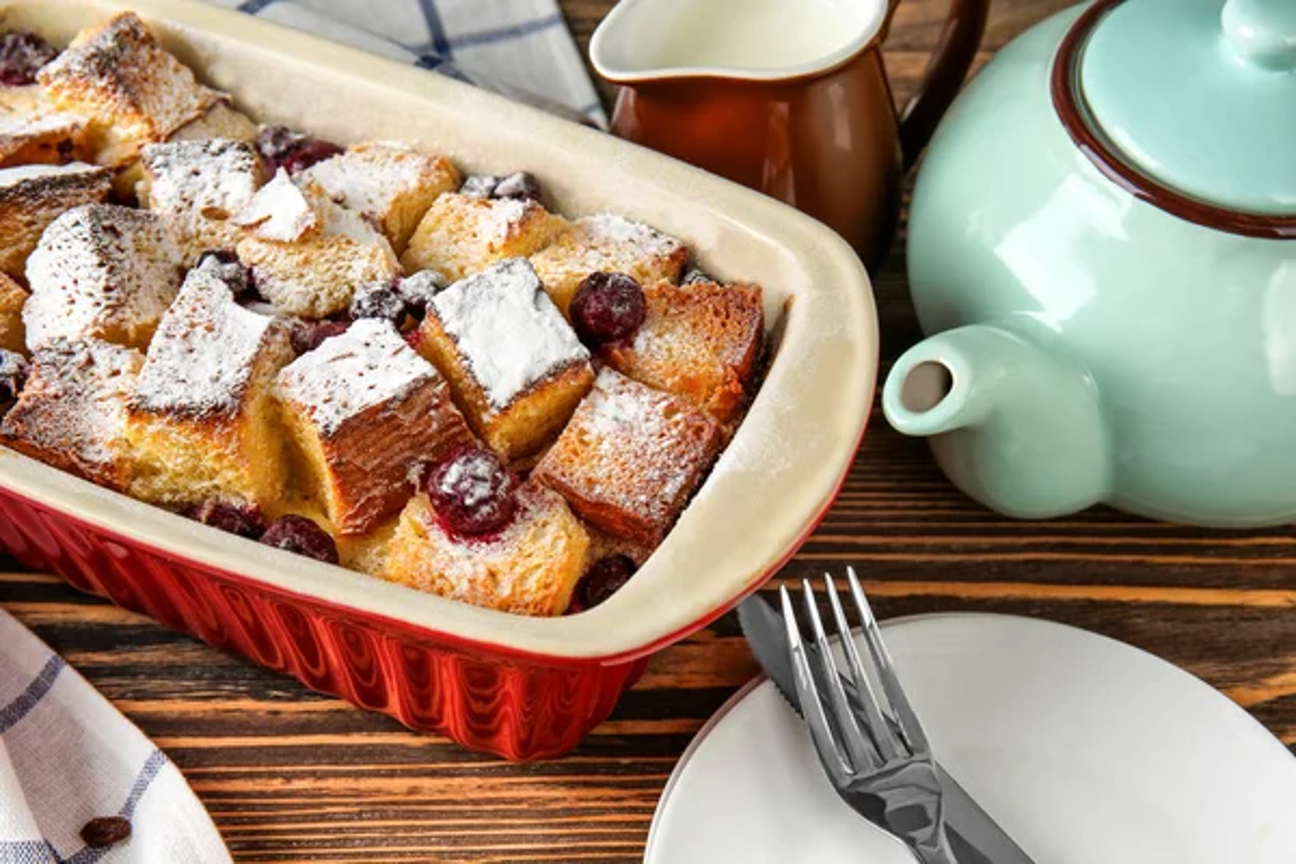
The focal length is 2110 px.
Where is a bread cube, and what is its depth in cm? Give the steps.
Pixel: (210, 402)
Endpoints: (201, 502), (214, 271)
Apparent size = √((214 - 201)² + (502 - 271)²) = 231 px
Actual size ≈ 4.4 cm
Distance = focal length × actual size / apparent size = 2110 × 4.4 / 231 = 40.2 cm
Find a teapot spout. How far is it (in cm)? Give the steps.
Pixel: (1005, 420)
Endpoints: (901, 357), (1109, 487)
Apparent size = √((1109 - 901)² + (487 - 357)²) = 245 px
Actual size ≈ 4.8 cm
Distance = focal length × actual size / apparent size = 2110 × 4.8 / 245 = 41.3 cm
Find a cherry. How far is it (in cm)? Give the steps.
Pixel: (471, 491)
Endpoints: (437, 465), (506, 521)
Apparent size = √((506 - 437)² + (521 - 465)²) = 89 px
Actual size ≈ 1.6 cm
Distance = focal length × actual size / apparent size = 2110 × 1.6 / 89 = 37.9 cm
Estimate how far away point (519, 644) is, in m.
0.361
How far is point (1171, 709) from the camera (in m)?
0.415
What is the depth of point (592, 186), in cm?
44.6
